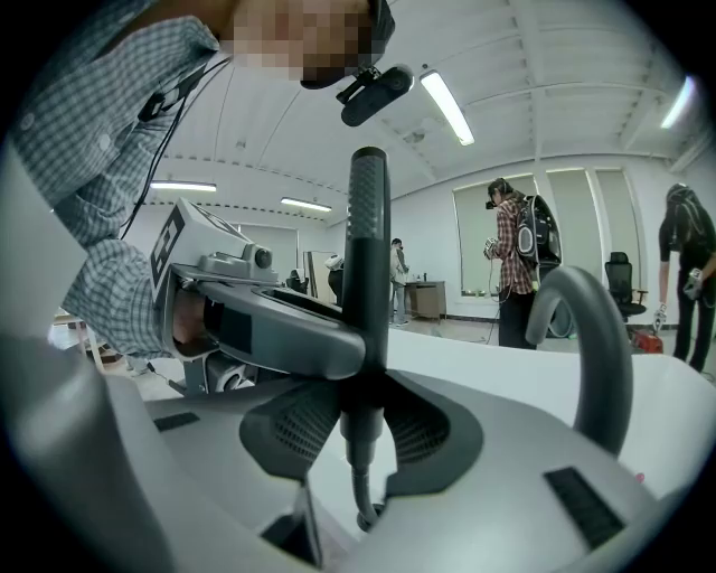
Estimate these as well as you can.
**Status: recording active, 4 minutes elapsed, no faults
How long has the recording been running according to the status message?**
The recording has been running for 4 minutes.

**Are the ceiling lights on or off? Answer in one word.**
On

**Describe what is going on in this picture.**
A fisheye view shows a bright indoor room where several people are standing, some wearing head-mounted gear. Close to the camera, someone in a checked shirt has a device with a black-and-white marker at their wrist, next to an upright black rod. A curved grey bar and a large white surface are also nearby.

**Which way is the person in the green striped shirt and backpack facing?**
Left, but the shirt is red plaid.

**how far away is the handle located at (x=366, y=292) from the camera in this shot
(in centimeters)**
10 cm

